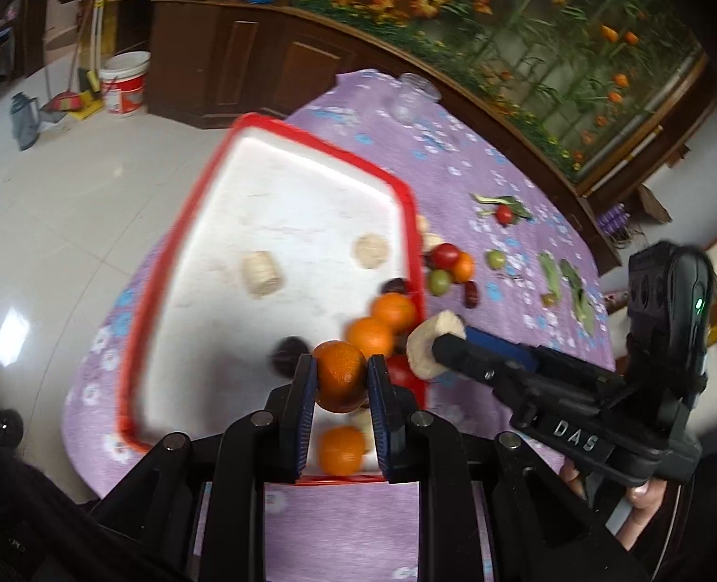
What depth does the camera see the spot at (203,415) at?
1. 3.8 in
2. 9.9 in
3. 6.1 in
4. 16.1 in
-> 3
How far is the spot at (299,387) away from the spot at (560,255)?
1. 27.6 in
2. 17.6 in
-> 1
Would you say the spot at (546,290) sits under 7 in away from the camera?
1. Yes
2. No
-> 2
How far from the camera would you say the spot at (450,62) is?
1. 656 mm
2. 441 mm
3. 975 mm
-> 3
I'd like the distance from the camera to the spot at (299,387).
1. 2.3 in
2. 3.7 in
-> 2
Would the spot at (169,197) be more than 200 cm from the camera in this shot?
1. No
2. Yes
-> 1
